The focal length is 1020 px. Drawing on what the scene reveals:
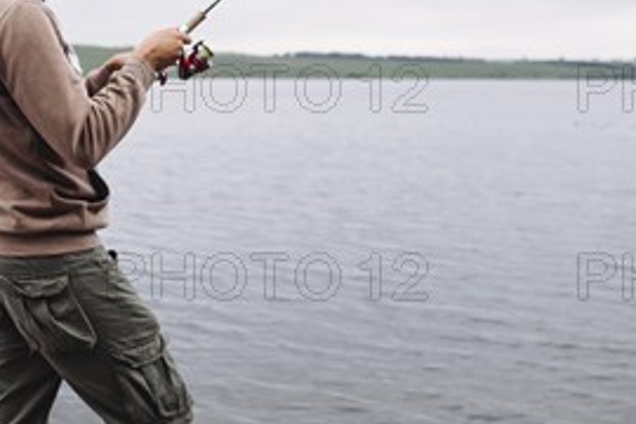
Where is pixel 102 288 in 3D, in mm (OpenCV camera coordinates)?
(-692, 243, 3305)

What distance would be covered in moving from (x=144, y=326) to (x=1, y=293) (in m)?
0.47

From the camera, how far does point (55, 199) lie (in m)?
3.22

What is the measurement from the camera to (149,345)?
11.2ft

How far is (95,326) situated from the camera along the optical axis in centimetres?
330

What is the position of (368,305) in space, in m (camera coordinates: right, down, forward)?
(0.74, 1.36, 15.05)

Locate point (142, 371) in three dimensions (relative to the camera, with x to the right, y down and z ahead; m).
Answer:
(-0.58, 0.52, 3.39)

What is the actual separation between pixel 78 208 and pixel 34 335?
17.0 inches

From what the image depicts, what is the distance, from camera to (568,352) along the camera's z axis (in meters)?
12.8

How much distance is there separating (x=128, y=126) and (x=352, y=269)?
1461 cm

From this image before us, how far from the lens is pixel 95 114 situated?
310 centimetres

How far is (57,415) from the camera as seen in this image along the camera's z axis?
418 inches

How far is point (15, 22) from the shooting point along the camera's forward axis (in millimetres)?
3007

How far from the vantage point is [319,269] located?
17.5m

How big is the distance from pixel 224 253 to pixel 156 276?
2.58 meters

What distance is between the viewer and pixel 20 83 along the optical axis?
120 inches

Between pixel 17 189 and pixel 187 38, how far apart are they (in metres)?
0.80

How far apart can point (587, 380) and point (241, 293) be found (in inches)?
228
